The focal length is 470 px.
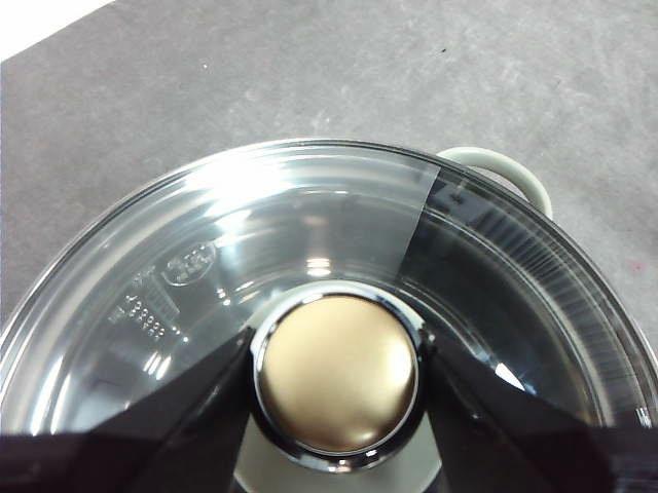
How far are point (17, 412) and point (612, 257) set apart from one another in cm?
37.4

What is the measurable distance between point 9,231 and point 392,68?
0.346 metres

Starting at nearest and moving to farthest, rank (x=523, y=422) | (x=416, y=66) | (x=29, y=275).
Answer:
(x=523, y=422)
(x=29, y=275)
(x=416, y=66)

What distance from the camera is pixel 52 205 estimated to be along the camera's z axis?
1.180 feet

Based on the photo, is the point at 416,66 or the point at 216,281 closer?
the point at 216,281

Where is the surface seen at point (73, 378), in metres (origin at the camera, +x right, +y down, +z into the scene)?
(-0.097, 0.049, 0.174)

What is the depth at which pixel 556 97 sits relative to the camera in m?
0.428

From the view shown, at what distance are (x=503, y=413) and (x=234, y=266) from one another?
155 millimetres

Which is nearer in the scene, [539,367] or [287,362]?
[287,362]

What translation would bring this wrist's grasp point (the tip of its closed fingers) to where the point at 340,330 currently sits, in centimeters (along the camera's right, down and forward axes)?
(0.1, -0.7, -2.0)

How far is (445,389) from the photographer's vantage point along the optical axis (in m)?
0.108

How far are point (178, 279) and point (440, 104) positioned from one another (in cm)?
30.6

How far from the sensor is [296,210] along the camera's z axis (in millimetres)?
220

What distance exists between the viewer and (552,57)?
45.2 cm

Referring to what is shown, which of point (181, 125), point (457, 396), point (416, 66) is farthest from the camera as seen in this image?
point (416, 66)

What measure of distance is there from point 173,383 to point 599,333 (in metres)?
0.164

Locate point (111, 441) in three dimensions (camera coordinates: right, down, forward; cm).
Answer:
(-3.1, 2.7, 6.5)

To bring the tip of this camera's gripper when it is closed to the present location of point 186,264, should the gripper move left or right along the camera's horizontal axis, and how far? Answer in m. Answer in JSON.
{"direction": "left", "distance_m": 0.066}

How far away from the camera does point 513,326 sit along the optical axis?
0.702ft

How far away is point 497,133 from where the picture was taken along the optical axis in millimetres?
406

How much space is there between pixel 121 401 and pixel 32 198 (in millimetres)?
252

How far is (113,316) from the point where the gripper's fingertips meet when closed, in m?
0.103

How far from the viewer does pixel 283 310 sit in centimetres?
11.7

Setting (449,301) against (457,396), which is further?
(449,301)

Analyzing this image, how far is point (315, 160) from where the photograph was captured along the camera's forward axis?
0.217 meters

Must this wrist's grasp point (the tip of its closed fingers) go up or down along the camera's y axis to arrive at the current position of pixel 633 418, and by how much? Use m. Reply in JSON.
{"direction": "down", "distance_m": 0.036}

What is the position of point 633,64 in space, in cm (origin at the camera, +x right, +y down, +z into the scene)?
(28.6, -17.7, 45.1)
